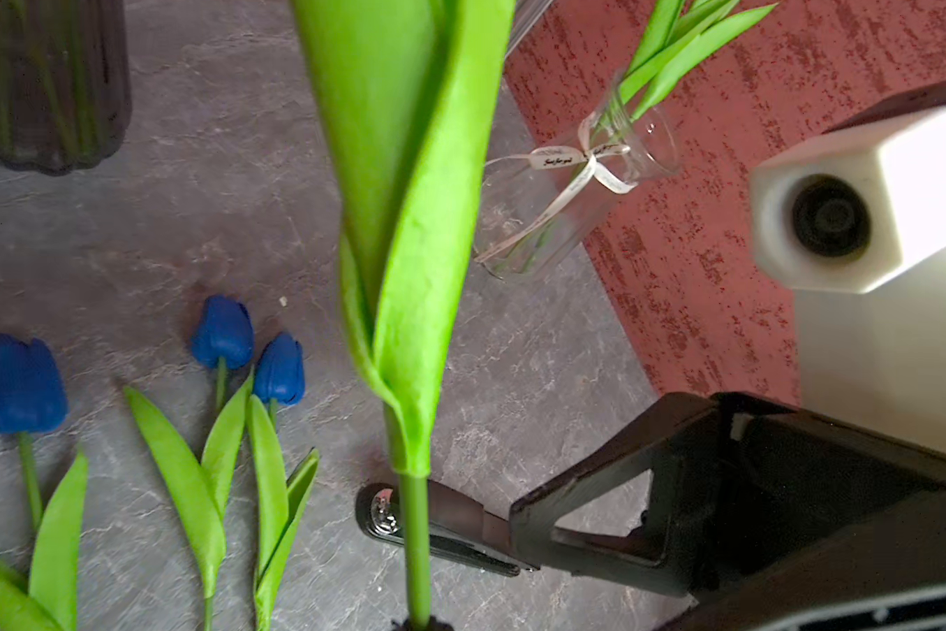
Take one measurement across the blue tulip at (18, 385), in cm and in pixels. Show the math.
Actual size ≈ 4.0 cm
Edges: (18, 339), (18, 432)
Size in the image = 432 − 339 = 93 px
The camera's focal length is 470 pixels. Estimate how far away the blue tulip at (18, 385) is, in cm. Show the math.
Distance from the camera = focal length × actual size / size in the image = 470 × 4.0 / 93 = 20.2 cm
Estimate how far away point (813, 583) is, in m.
0.09
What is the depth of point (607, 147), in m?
0.38
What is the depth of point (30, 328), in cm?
25.0
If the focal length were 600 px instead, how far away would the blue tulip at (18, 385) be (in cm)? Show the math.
Distance from the camera = focal length × actual size / size in the image = 600 × 4.0 / 93 = 25.8 cm
